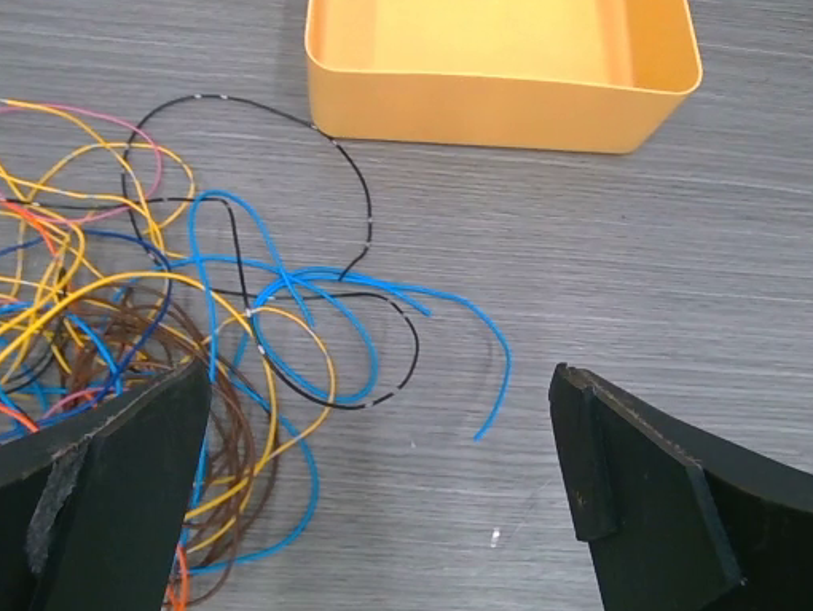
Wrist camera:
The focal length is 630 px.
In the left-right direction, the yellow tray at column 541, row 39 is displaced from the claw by 8.6 centimetres to the right.
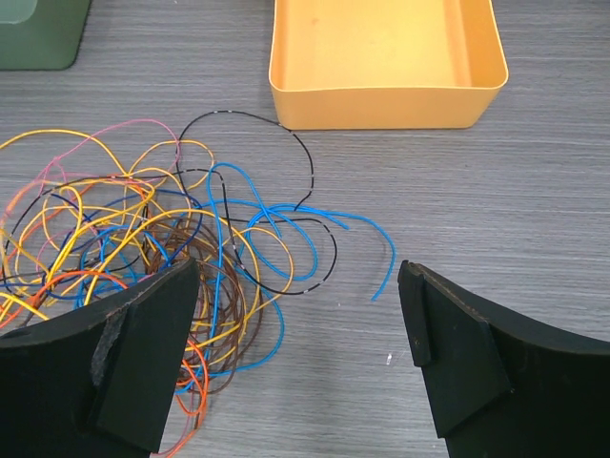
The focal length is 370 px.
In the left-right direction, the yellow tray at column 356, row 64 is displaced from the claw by 5.0 centimetres to the right.
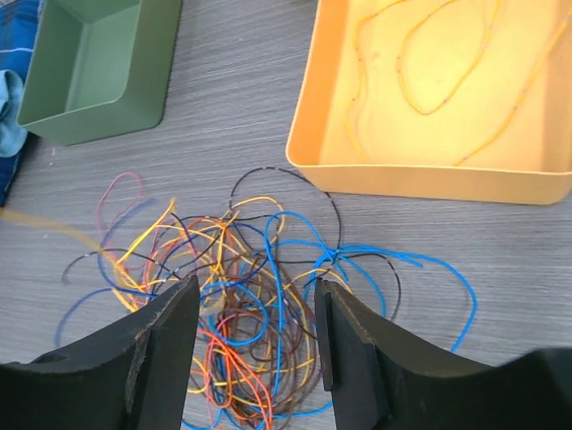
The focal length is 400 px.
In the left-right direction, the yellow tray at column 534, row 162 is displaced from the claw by 18.6 centimetres to the right.
